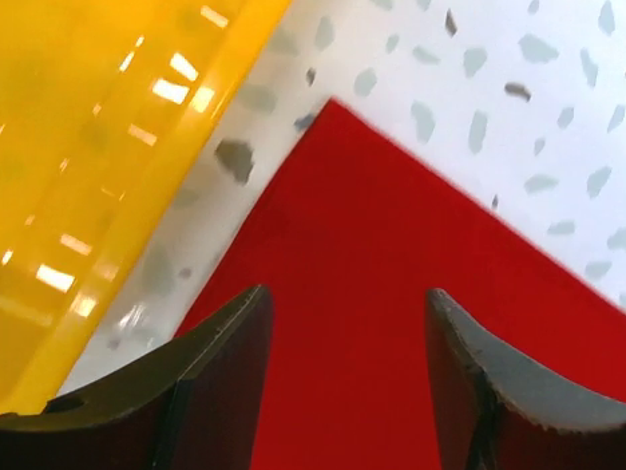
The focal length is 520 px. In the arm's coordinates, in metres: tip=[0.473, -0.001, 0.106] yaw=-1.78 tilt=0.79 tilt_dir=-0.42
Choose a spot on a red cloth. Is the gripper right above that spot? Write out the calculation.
Red cloth: pixel (356, 229)
Where the gripper would land: (314, 255)
Offset right in the picture ≈ 0.019 m
Offset up in the picture ≈ 0.011 m
Picture right, in the arm's axes = (cos(yaw), sin(yaw)) = (cos(-1.78), sin(-1.78)) = (-0.208, -0.978)
Picture up, in the arm's axes = (-sin(yaw), cos(yaw)) = (0.978, -0.208)
Move = offset right × picture right + offset up × picture up = 0.019 × (-0.208, -0.978) + 0.011 × (0.978, -0.208) = (0.007, -0.021) m
Goal = tip + move = (0.473, -0.001) + (0.007, -0.021) = (0.480, -0.022) m
Distance to move = √(0.007² + (-0.021)²) = 0.022 m
Lined up (within 0.02 m)? 0.022 ≥ 0.02, so no
